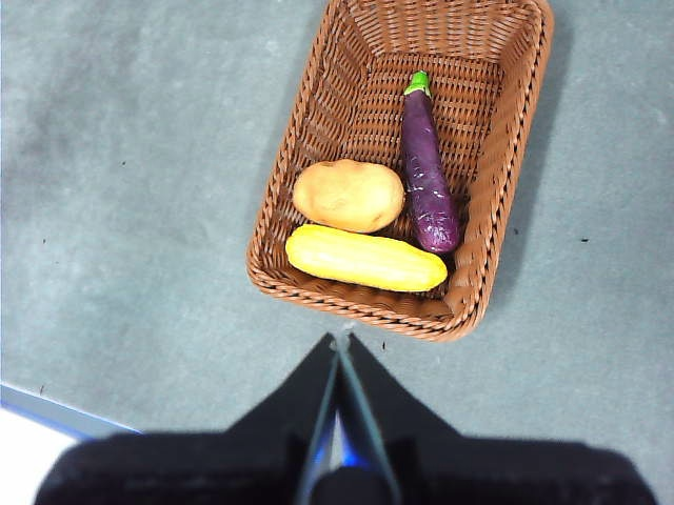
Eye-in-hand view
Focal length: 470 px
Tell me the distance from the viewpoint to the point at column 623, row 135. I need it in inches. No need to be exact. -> 16 inches
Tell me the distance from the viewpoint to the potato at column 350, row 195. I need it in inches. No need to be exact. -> 14 inches
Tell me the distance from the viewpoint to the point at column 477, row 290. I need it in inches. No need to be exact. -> 13 inches
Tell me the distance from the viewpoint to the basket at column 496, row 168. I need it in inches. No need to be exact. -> 14 inches
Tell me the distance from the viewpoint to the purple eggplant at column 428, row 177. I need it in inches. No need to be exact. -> 15 inches
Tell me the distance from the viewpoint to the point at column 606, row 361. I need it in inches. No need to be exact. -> 14 inches
